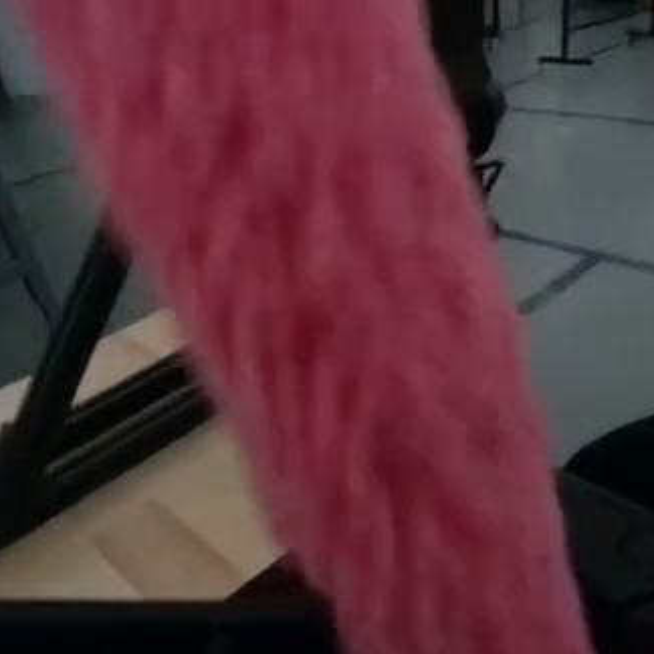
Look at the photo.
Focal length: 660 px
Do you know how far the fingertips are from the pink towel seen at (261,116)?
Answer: 2.7 in
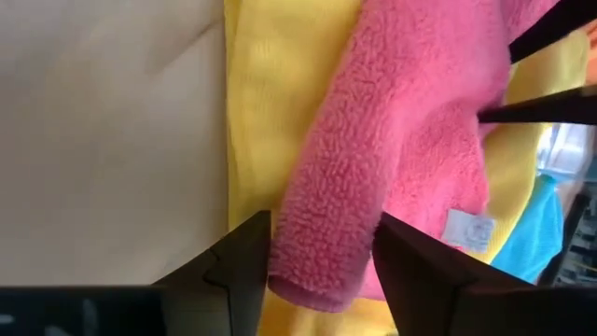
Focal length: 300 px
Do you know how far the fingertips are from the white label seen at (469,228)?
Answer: 4.0 in
